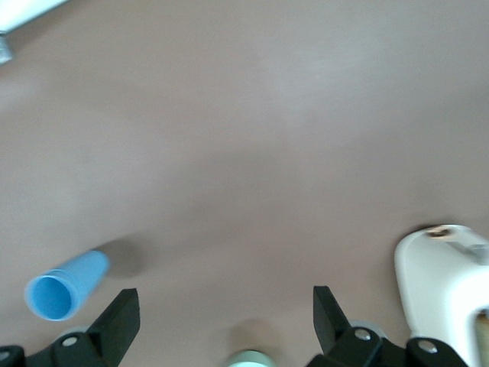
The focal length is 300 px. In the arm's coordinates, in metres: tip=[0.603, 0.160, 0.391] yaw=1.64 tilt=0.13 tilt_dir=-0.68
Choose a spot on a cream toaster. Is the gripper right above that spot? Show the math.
Cream toaster: pixel (443, 284)
Spot straight below the gripper: (256, 173)
Gap right in the picture ≈ 0.271 m
Gap up in the picture ≈ -0.135 m
Picture right, in the arm's axes = (cos(yaw), sin(yaw)) = (cos(1.64), sin(1.64)) = (-0.069, 0.998)
Picture up, in the arm's axes = (-sin(yaw), cos(yaw)) = (-0.998, -0.069)
Move = gap right × picture right + gap up × picture up = 0.271 × (-0.069, 0.998) + (-0.135) × (-0.998, -0.069) = (0.116, 0.280) m
Target = tip + move = (0.603, 0.160) + (0.116, 0.280) = (0.719, 0.440) m
Length of the move = √(0.116² + 0.280²) = 0.303 m
Lined up (within 0.02 m)? 0.303 ≥ 0.02, so no
